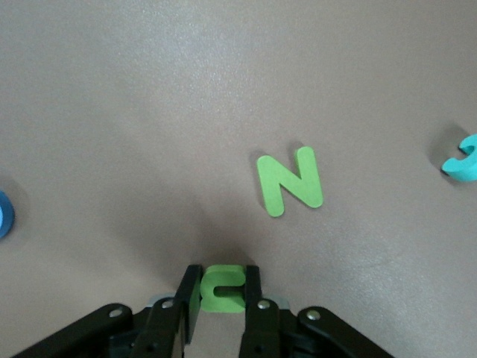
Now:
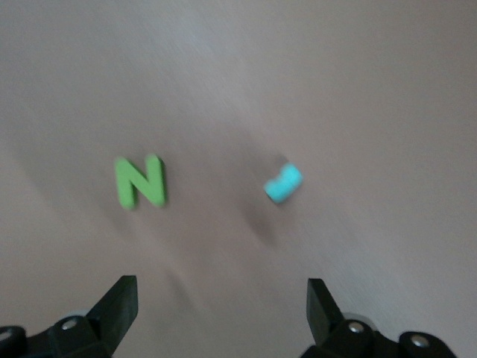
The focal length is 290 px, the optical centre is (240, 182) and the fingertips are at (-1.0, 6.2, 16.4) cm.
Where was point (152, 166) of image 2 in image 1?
[306, 159]
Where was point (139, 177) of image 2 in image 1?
[289, 175]
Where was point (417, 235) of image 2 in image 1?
out of view
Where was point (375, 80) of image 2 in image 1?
out of view
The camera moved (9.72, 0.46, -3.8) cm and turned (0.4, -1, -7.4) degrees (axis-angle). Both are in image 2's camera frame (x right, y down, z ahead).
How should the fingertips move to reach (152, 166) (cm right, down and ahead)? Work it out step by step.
In image 1: (306, 159)
Lens distortion: small
Without the rotation = (306, 159) rotated by (-0.4, 1, 7.4) degrees = (314, 170)
Parallax in x = 314 - 152 = 162 px
Pixels from centre = 314 - 240 = 74 px
Depth = (focal length * move right - pixels from centre * move ahead) / parallax = (290 * 9.72 - 74 * (-3.8)) / 162 = (2818.8 - (-281.2)) / 162 = 3100 / 162 = 19.1 cm
Right of the camera = (x - centre x) * depth / focal length = (152 - 240) * 19.1 / 290 = -5.8 cm
Down from the camera = (y - centre y) * depth / focal length = (166 - 182) * 19.1 / 290 = -1.1 cm
From the fingertips = (right, down, depth) - fingertips = (-5.8, -1.1, 19.1) - (-1.0, 6.2, 16.4) = (-4.8, -7.3, 2.7) cm
Between the fingers? no
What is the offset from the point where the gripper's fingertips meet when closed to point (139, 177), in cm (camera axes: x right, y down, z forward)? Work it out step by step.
In image 1: (289, 175)
Lens distortion: small
Without the rotation = (289, 175) rotated by (-0.4, 1, 7.4) degrees = (295, 184)
Parallax in x = 295 - 139 = 156 px
Pixels from centre = 295 - 240 = 55 px
Depth = (focal length * move right - pixels from centre * move ahead) / parallax = (290 * 9.72 - 55 * (-3.8)) / 156 = (2818.8 - (-209)) / 156 = 3027.8 / 156 = 19.4 cm
Right of the camera = (x - centre x) * depth / focal length = (139 - 240) * 19.4 / 290 = -6.8 cm
Down from the camera = (y - centre y) * depth / focal length = (177 - 182) * 19.4 / 290 = -0.3 cm
From the fingertips = (right, down, depth) - fingertips = (-6.8, -0.3, 19.4) - (-1.0, 6.2, 16.4) = (-5.8, -6.5, 3.0) cm
Between the fingers? no
